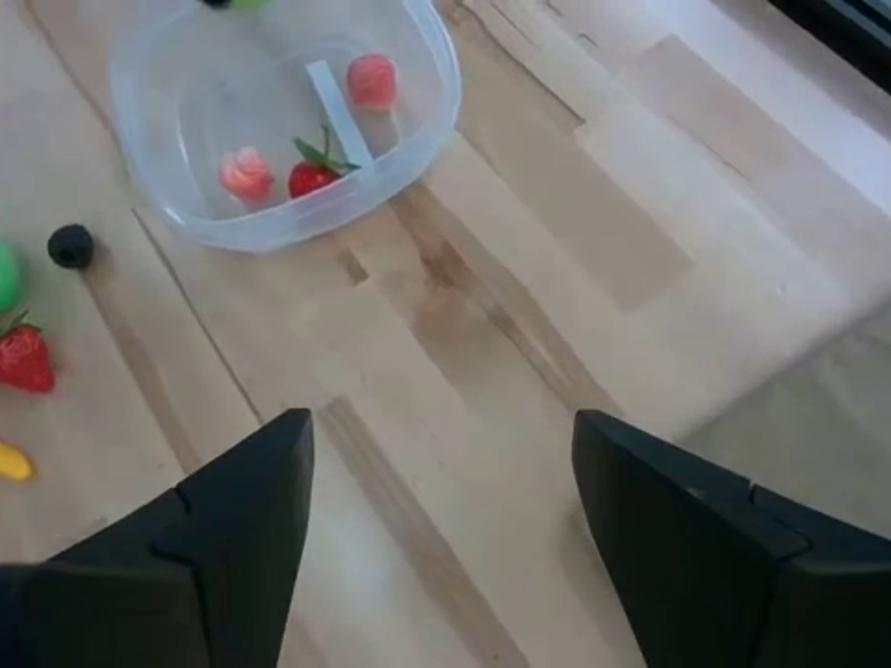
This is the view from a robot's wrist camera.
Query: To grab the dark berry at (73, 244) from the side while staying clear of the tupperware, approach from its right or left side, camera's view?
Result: left
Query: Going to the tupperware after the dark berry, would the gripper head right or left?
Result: right
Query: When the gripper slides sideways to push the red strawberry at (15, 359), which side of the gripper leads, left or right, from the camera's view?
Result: left
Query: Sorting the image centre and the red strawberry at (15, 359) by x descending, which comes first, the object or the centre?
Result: the centre
